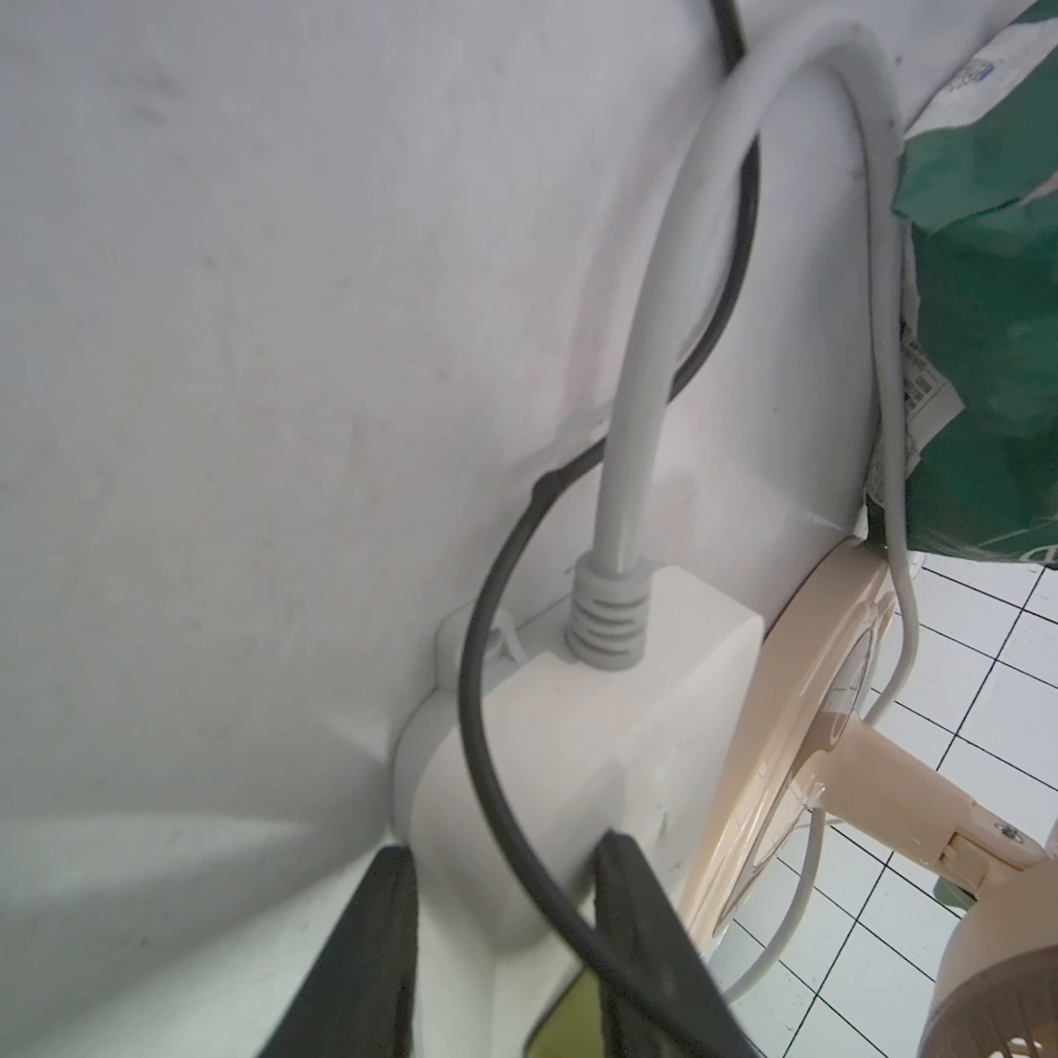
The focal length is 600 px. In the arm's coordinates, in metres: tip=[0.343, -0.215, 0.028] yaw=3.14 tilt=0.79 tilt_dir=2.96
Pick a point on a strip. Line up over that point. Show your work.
Strip: pixel (571, 726)
Going straight down, the gripper lands at: (464, 858)
Error right in the picture ≈ 0.014 m
Error up in the picture ≈ 0.025 m
Picture right, in the arm's axes = (cos(yaw), sin(yaw)) = (cos(3.14), sin(3.14)) = (-1.000, 0.002)
Picture up, in the arm's axes = (-sin(yaw), cos(yaw)) = (-0.002, -1.000)
Move = error right × picture right + error up × picture up = 0.014 × (-1.000, 0.002) + 0.025 × (-0.002, -1.000) = (-0.014, -0.025) m
Goal = tip + move = (0.343, -0.215) + (-0.014, -0.025) = (0.329, -0.240) m
Length of the move = √((-0.014)² + (-0.025)²) = 0.029 m
Lined up to begin with (within 0.02 m)? 0.029 ≥ 0.02, so no
